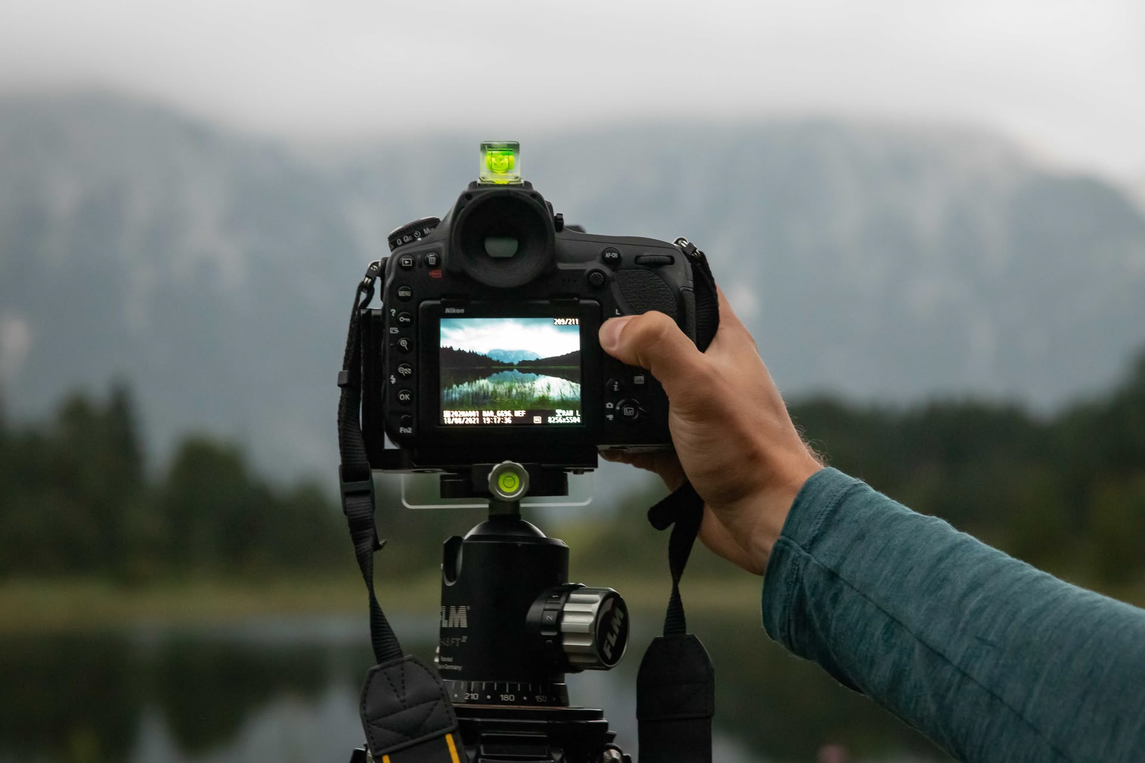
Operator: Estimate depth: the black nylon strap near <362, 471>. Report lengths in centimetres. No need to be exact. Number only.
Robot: 81
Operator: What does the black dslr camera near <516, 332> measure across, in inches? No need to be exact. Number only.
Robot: 6
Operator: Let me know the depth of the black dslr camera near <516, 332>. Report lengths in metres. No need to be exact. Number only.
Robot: 0.82
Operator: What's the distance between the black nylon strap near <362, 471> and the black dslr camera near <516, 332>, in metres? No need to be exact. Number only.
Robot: 0.09
